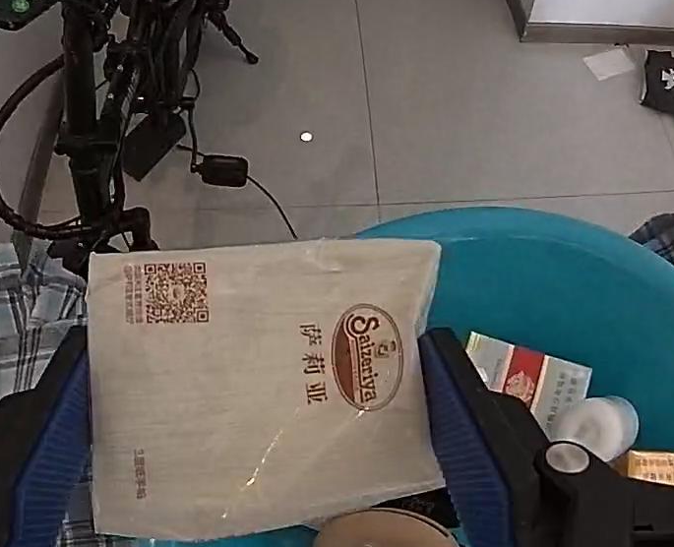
Q1. How far is the point at 50,389 from where the picture was taken? Use cm. Round it.
A1. 9

Q2. What's the z-distance of the point at 647,385 from the camera? Use cm. Round it.
A2. 35

Q3. Calculate the distance from the point at 232,475 to the point at 476,407. Use cm. Round it.
A3. 5

Q4. What's the depth of the point at 515,342 in this frame? Use cm. Round it.
A4. 38

Q5. Which is closer: the point at 476,407, the point at 3,335?
A5. point at 476,407

Q6. Please tell me the depth of the point at 43,133 as seen from the camera. Use cm. Round it.
A6. 138

